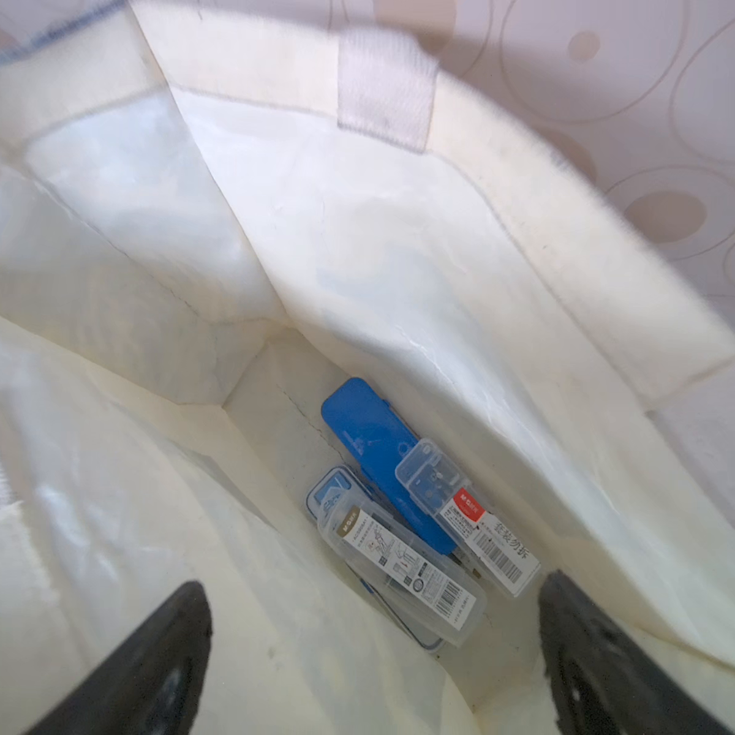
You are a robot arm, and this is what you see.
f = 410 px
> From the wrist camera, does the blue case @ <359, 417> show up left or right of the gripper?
Relative to my fingers, the blue case @ <359, 417> is on my left.
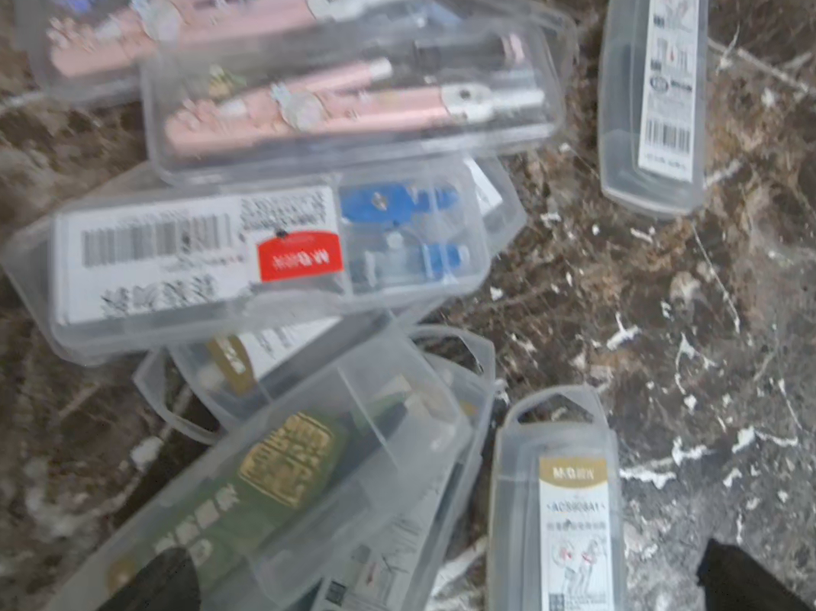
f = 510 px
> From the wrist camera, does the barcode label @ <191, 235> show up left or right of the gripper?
Relative to my fingers, the barcode label @ <191, 235> is on my left.
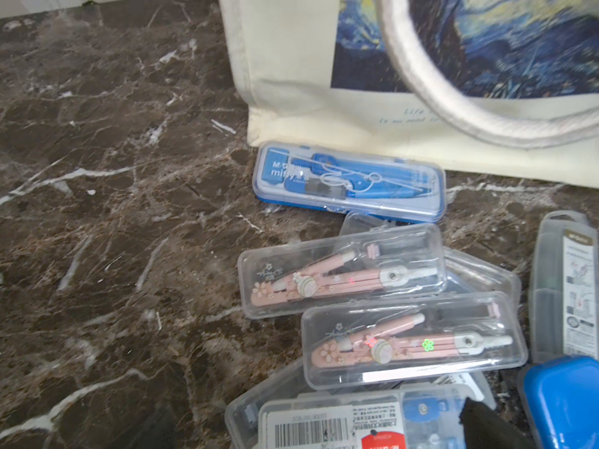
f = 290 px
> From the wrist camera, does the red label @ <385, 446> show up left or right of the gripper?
Relative to my fingers, the red label @ <385, 446> is on my right.
